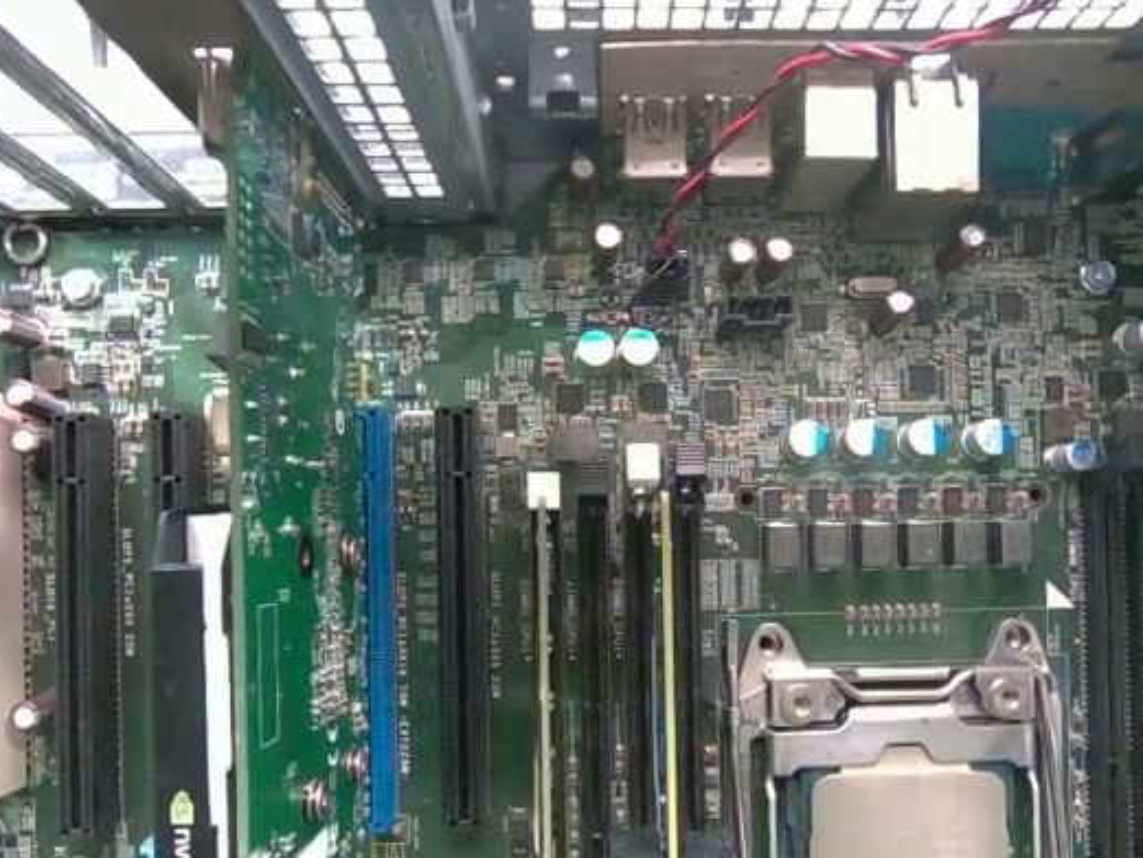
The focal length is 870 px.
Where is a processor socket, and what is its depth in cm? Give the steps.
Pixel: (915, 843)
Opposite edges: (807, 854), (1009, 845)
Size in pixels = √((1009 − 807)² + (854 − 845)²) = 202 px
Real size ≈ 4.4 cm
Distance from the camera = focal length × real size / size in pixels = 870 × 4.4 / 202 = 19.0 cm
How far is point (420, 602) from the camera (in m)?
0.193
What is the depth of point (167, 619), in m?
0.123
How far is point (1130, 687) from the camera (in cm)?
19.6
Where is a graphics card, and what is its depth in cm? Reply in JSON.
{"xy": [189, 834], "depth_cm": 12.3}
